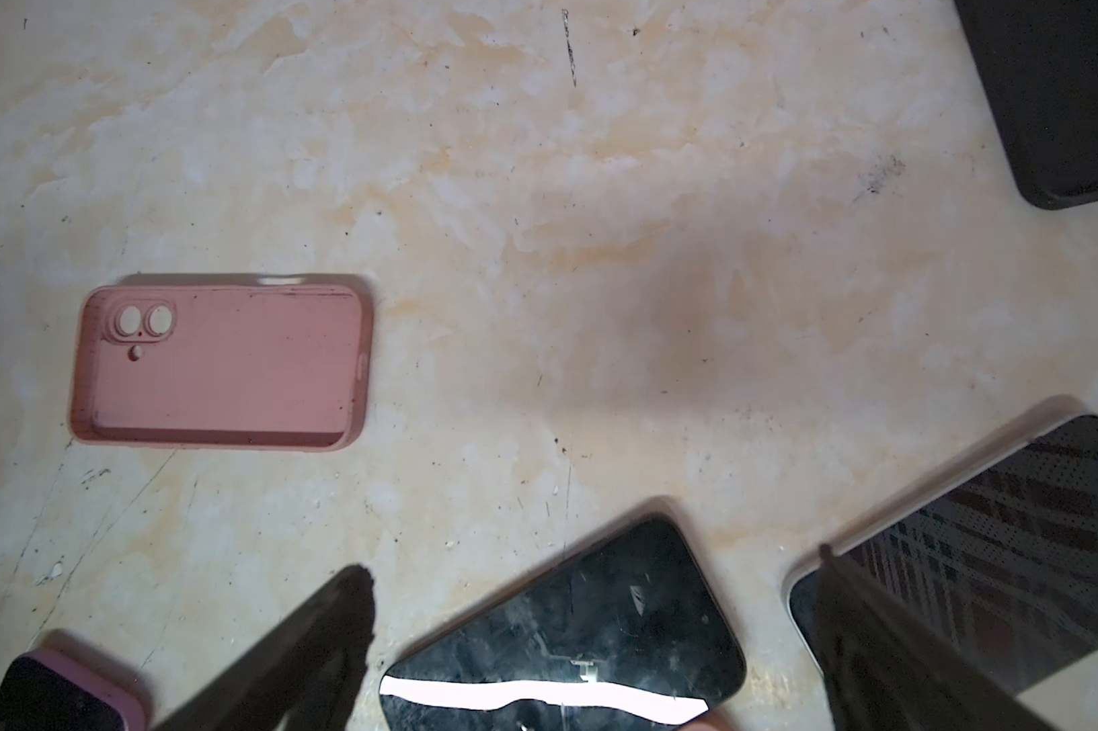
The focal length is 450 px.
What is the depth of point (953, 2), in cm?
21.8
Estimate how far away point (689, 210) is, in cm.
21.5
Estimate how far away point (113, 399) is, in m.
0.229
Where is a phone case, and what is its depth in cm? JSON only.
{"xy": [202, 363], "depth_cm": 22.7}
